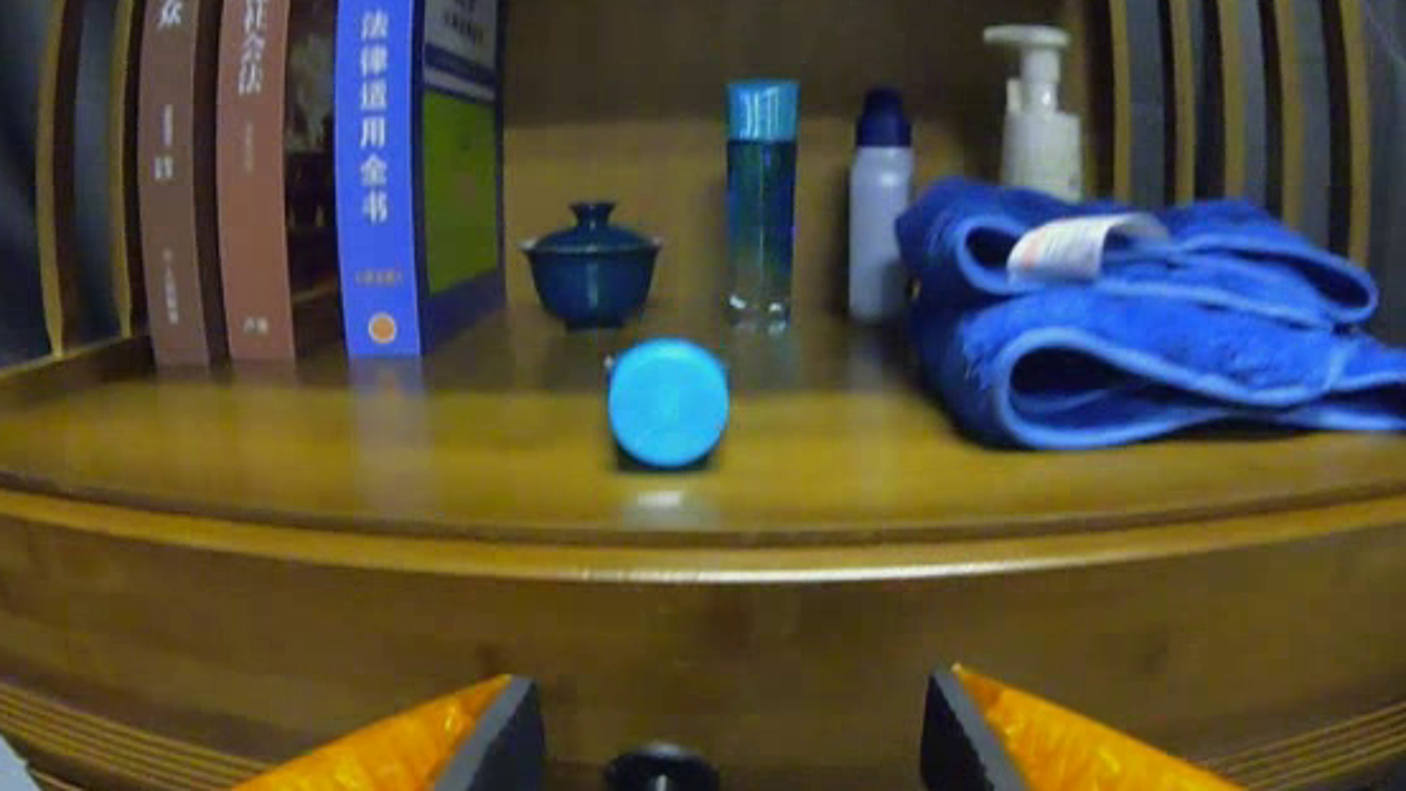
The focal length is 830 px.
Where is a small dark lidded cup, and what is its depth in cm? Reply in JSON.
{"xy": [593, 265], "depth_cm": 40.0}
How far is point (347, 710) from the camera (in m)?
0.181
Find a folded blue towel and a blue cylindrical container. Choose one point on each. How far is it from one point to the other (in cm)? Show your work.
Folded blue towel: pixel (1150, 319), depth ≈ 22.1 cm
Blue cylindrical container: pixel (667, 403), depth ≈ 21.6 cm
Gap in the image plane ≈ 14.0 cm
Depth gap = 22.1 - 21.6 = 0.5 cm
Total distance = √(gap in the image plane² + depth gap²) = √(14.0² + 0.5²) = 14.0 cm
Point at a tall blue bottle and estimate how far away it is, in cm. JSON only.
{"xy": [761, 197], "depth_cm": 41.4}
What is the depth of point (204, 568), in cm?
17.0
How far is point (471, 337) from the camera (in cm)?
41.2
